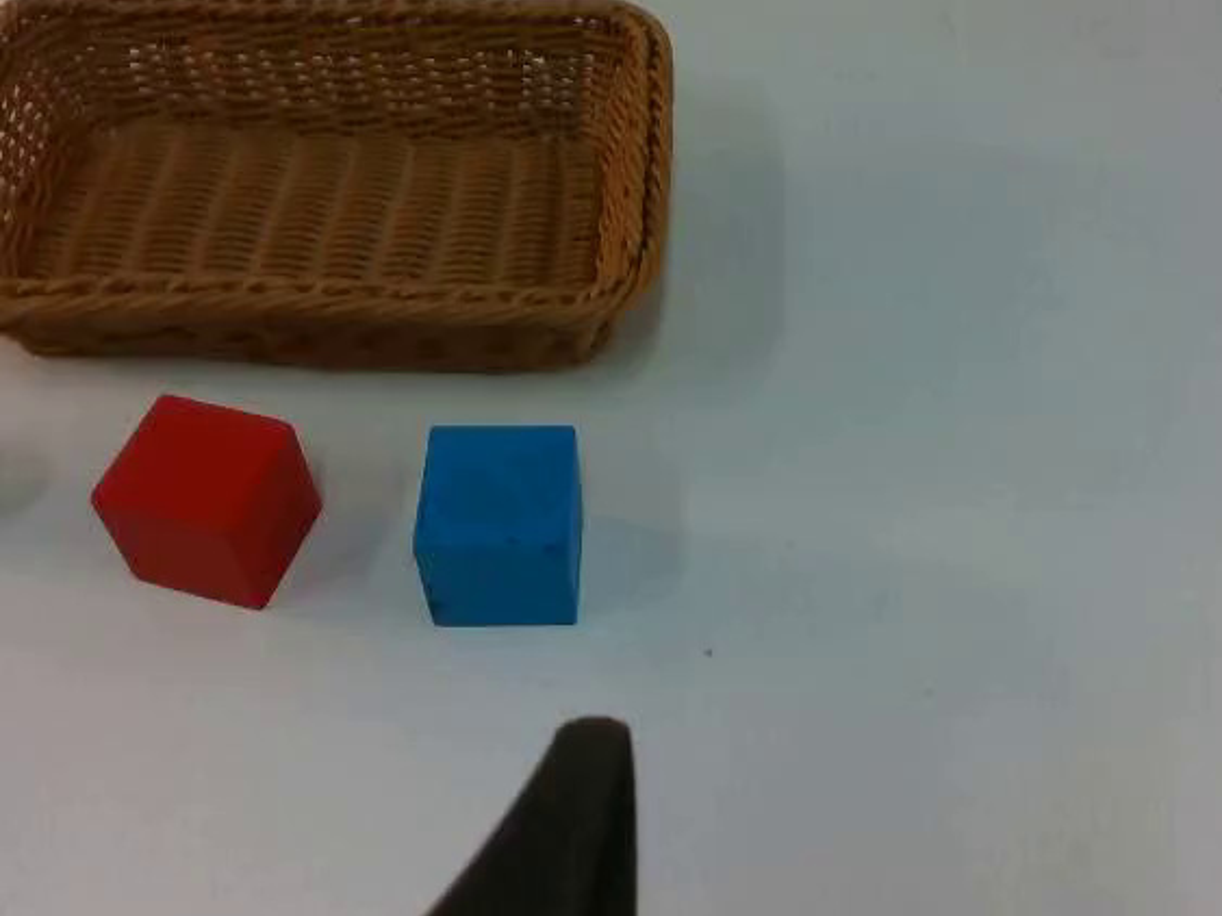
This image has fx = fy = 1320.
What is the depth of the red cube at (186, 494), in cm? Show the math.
Real size ≈ 7.0 cm
Opposite edges: (105, 474), (312, 526)
Apparent size = √((312 - 105)² + (526 - 474)²) = 213 px
Depth = focal length · real size / apparent size = 1320 · 7.0 / 213 = 43.4 cm
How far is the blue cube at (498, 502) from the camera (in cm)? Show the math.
Real size ≈ 6.8 cm
Opposite edges: (498, 426), (498, 626)
Apparent size = 626 - 426 = 200 px
Depth = focal length · real size / apparent size = 1320 · 6.8 / 200 = 44.9 cm
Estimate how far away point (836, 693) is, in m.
0.43
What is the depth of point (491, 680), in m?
0.44
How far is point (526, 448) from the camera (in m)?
0.44
